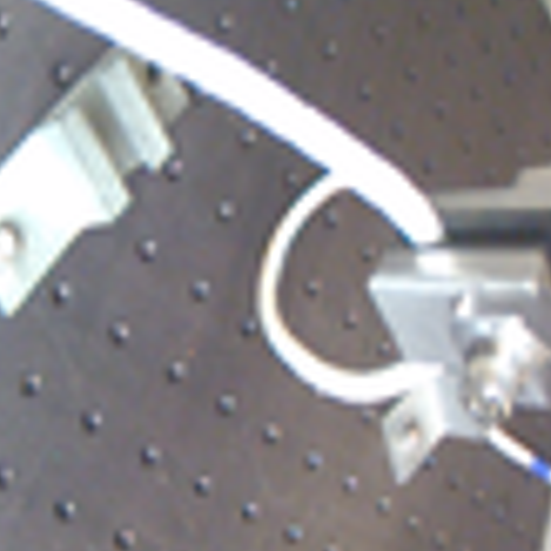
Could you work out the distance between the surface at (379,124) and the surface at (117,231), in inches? 5.4
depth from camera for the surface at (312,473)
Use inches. 11.6
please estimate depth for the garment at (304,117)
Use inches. garment not visible
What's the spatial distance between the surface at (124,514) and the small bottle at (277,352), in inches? no small bottle in view
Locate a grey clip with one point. (50,164)
